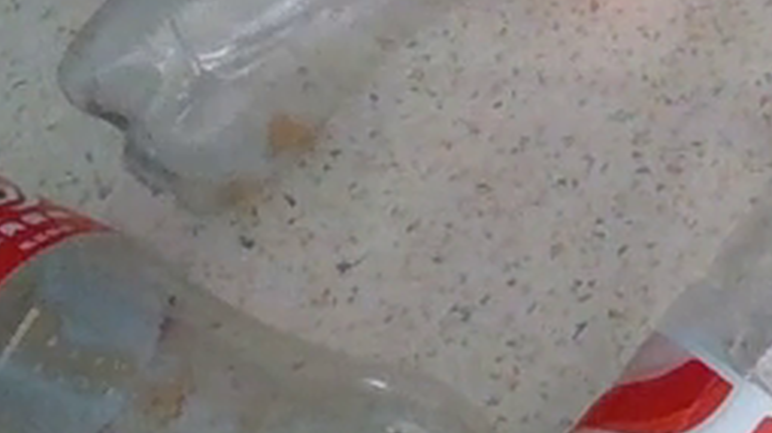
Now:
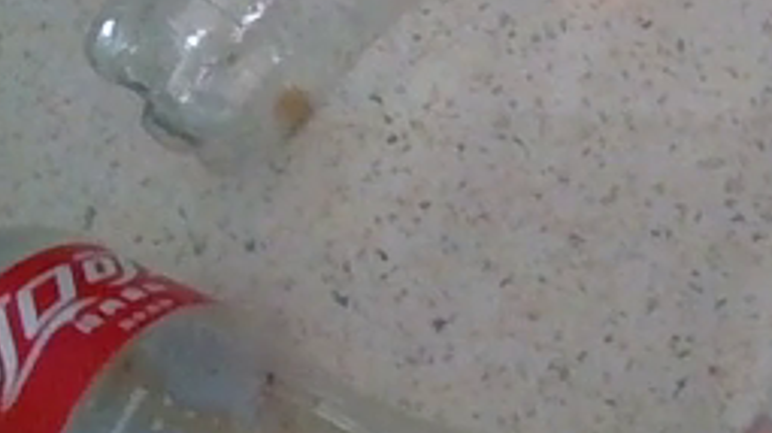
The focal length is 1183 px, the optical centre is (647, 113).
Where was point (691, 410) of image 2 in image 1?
[590, 351]
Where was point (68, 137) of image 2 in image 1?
out of view
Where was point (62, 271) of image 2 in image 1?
out of view
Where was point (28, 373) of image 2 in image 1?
out of view
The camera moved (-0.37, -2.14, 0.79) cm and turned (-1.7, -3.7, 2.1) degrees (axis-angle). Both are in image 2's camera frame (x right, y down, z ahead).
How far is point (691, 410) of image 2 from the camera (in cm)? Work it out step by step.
Match in image 1: (590, 351)
Lens distortion: small
With the camera's turn undone = (590, 351) rotated by (1.7, 3.7, -2.1) degrees = (675, 315)
Disparity in y = 315 − 410 = -95 px
Pixels from centre = 315 − 113 = 202 px
Depth = (focal length × move down − pixels from centre × move ahead) ÷ disparity = (1183 × (-2.14) − 202 × 0.79) ÷ (-95) = (-2531.62 − 159.58) ÷ (-95) = -2691.2 ÷ (-95) = 28.3 cm
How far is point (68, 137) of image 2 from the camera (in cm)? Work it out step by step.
Match in image 1: out of view, so can't triangulate
Depth by eye ≈ 37.7 cm
